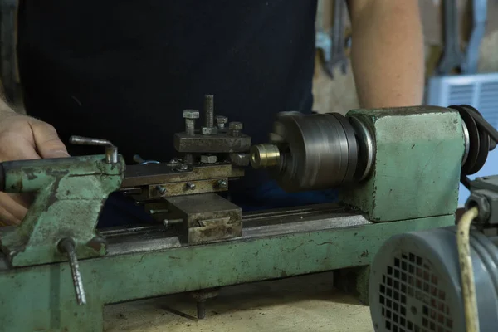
Question: width of the lathe chuck at (314, 151), in cm?
Answer: 8.6cm or so.

Question: What length does the lathe chuck at (314, 151) have, in cm?
Answer: Somewhere around 14.0cm.

Question: How far is the lathe chuck at (314, 151) from where the picture was taken, in cm?
Answer: I'd estimate 115.0cm.

